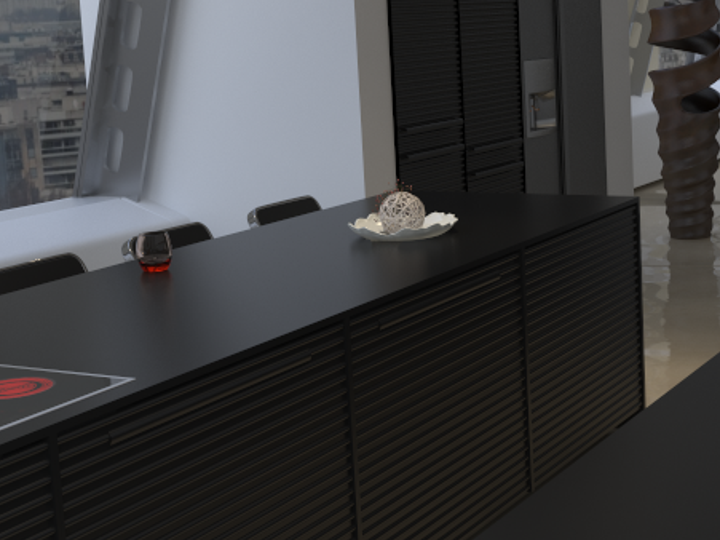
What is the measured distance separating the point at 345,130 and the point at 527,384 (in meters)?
2.17

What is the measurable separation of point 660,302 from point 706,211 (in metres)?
1.94

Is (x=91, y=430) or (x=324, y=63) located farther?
(x=324, y=63)

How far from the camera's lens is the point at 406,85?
6.32 meters

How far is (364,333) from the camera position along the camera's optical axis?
3.45 metres

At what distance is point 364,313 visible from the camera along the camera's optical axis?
11.3 ft

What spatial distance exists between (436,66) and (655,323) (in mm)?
1612

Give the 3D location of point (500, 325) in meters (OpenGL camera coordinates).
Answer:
(0.40, -0.16, -4.06)

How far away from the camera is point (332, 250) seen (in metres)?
4.20

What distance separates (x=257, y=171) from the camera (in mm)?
6391

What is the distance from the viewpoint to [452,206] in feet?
16.2

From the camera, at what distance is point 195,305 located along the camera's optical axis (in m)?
3.52

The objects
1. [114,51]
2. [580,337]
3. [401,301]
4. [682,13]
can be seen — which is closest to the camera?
[401,301]

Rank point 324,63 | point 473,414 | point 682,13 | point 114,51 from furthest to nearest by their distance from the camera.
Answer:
1. point 682,13
2. point 114,51
3. point 324,63
4. point 473,414

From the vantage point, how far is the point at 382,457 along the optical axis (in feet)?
11.6

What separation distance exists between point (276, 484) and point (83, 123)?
384 centimetres

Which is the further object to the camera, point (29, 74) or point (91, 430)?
point (29, 74)

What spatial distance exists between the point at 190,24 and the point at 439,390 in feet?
10.5

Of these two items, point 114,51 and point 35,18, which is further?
point 114,51

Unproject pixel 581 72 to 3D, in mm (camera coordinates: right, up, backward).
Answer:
(1237, 1101, -7795)

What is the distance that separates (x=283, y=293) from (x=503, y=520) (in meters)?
1.73

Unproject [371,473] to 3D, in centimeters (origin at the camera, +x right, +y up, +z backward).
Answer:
(3, -50, -351)

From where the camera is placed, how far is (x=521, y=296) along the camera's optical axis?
4.16 meters
